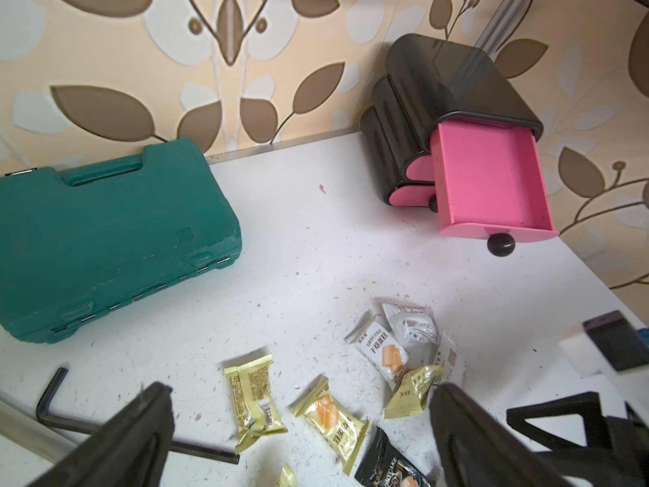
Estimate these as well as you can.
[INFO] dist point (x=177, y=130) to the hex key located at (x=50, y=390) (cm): 34
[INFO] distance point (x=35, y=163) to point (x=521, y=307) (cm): 75
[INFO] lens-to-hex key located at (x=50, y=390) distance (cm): 24
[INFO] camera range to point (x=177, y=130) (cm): 40
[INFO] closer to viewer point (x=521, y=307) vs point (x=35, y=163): point (x=35, y=163)
